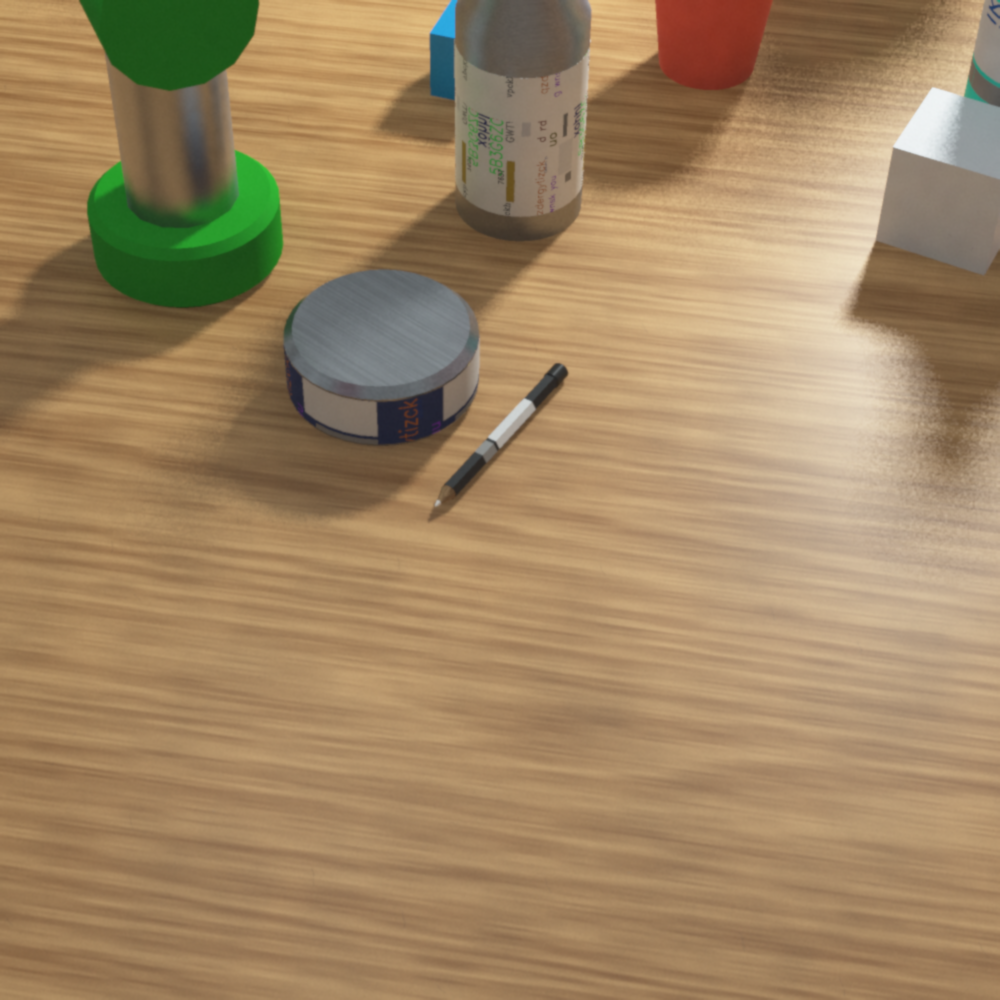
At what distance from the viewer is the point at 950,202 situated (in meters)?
0.92

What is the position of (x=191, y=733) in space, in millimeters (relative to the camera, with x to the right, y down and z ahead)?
(-116, 88, 743)

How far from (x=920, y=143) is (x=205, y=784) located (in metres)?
0.45

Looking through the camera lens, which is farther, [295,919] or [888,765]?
[888,765]

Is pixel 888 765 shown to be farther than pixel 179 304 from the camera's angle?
No

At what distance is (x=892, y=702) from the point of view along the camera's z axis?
2.487 ft

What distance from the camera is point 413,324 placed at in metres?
0.85

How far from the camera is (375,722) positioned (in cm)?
74.8

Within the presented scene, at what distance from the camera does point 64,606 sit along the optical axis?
786mm

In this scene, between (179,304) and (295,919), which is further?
(179,304)

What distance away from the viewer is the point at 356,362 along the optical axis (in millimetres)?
837

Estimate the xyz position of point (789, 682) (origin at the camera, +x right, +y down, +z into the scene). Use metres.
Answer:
(0.112, 0.071, 0.764)

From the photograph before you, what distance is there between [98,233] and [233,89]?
0.17m

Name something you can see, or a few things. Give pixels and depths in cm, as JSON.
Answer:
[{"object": "can", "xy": [382, 357], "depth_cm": 83.9}]

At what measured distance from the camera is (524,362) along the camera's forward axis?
35.07 inches

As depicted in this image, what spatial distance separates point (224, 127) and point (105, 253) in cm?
8.3

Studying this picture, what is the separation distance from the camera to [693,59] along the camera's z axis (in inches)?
40.48

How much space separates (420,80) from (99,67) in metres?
0.17
